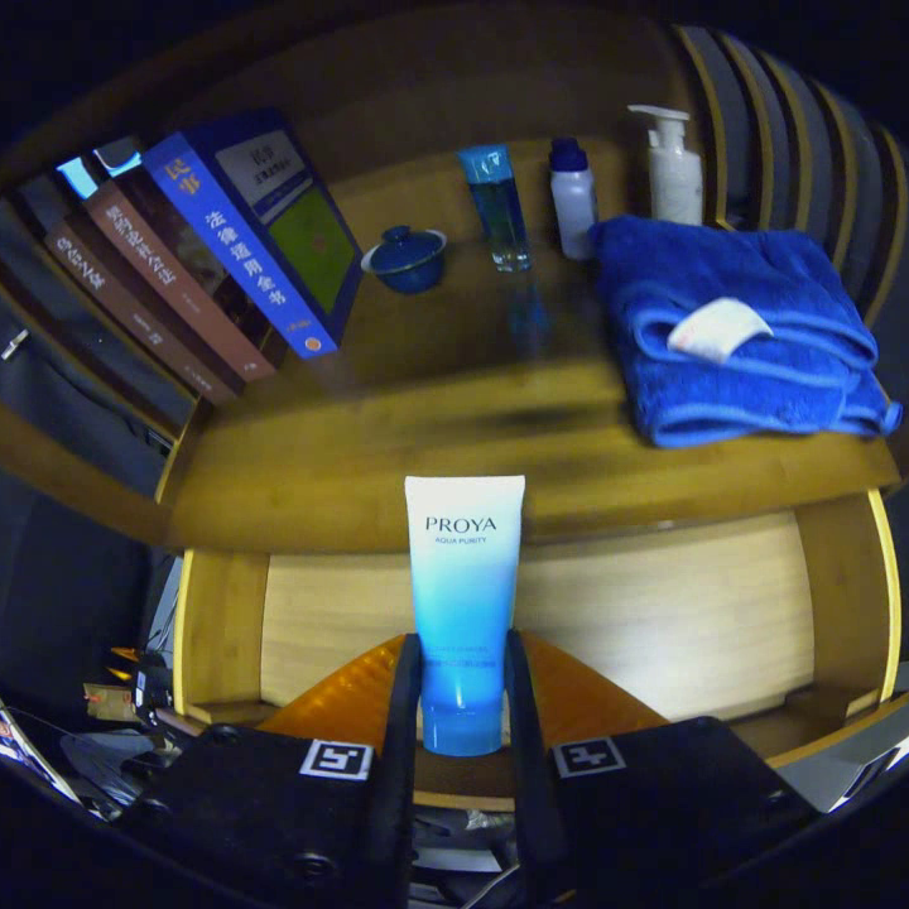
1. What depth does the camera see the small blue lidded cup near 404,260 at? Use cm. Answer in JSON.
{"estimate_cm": 28.7}
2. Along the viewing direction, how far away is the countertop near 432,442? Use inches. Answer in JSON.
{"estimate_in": 9.9}
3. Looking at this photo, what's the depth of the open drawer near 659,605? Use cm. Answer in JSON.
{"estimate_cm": 25.4}
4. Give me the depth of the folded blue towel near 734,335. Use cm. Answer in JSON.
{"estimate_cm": 14.8}
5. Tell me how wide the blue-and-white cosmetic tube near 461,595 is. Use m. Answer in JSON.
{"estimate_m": 0.036}
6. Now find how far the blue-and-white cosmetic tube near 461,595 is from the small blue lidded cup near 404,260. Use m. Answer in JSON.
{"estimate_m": 0.287}
